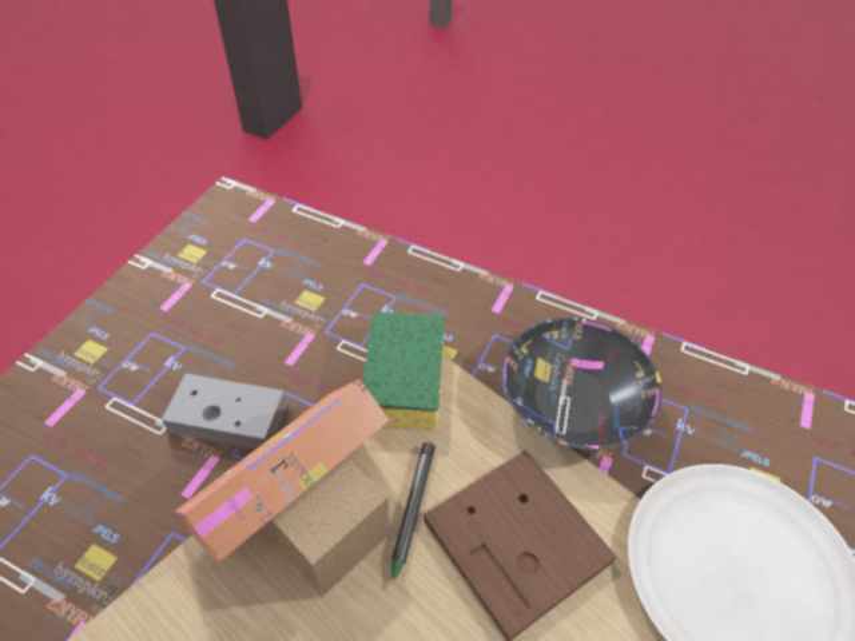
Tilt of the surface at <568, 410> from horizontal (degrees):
0
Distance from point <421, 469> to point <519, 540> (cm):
10.1
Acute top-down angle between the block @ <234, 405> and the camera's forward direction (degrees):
80
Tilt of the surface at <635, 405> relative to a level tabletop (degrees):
44
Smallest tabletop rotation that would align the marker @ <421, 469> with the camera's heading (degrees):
12
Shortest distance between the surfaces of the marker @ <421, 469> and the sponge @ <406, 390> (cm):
1.8
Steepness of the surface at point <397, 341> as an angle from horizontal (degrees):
0
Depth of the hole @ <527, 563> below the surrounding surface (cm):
0.4
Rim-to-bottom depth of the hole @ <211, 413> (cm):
0.9
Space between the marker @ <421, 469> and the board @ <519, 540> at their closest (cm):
0.5
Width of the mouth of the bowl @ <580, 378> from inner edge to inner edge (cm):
14.0
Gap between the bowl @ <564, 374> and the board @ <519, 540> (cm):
2.0
